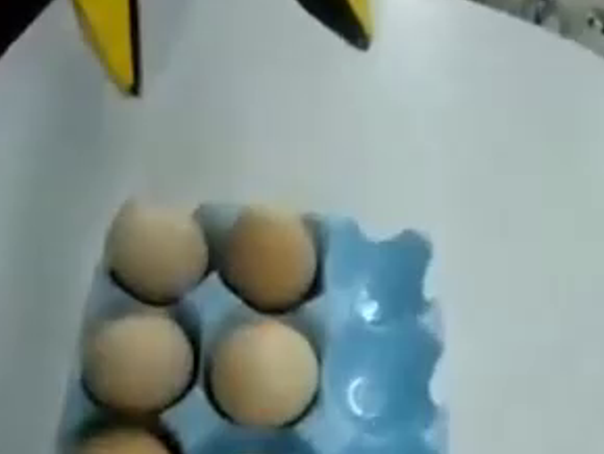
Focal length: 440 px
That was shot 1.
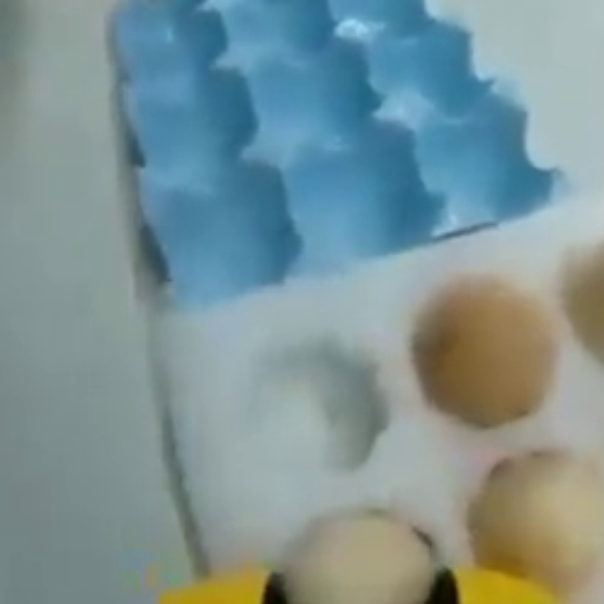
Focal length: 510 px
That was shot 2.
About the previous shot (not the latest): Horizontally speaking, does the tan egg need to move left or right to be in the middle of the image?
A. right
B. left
A
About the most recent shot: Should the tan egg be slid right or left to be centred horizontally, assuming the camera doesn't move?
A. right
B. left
B
